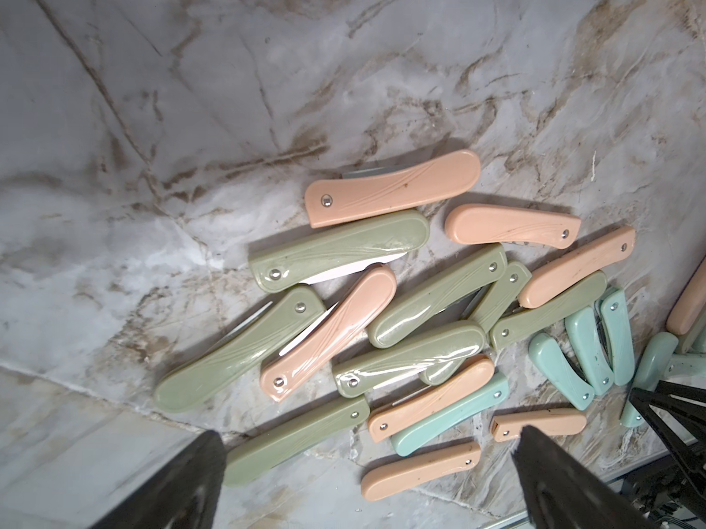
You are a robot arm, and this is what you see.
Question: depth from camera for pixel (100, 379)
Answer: 0.158m

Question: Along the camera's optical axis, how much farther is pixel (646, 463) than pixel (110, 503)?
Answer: 0.138m

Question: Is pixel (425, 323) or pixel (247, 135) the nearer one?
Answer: pixel (247, 135)

